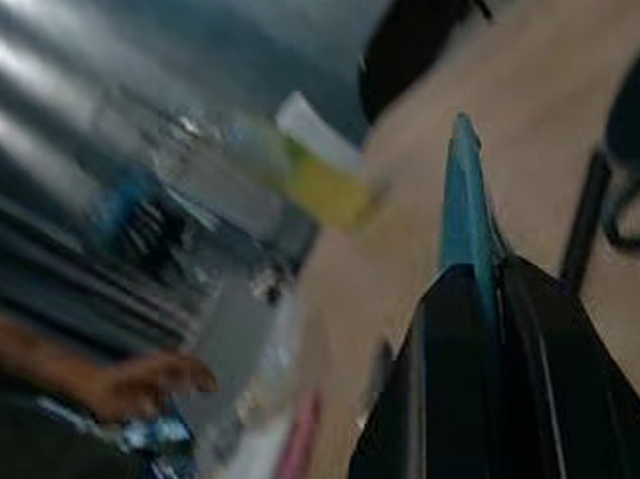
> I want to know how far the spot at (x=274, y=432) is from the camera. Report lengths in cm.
65.3 centimetres
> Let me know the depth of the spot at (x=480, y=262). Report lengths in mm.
101 millimetres
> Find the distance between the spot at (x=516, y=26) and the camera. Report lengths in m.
0.742 metres
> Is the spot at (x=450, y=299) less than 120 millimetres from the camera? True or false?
True
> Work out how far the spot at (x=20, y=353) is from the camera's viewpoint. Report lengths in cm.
93.6 centimetres
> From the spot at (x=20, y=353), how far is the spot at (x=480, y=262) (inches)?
35.9 inches
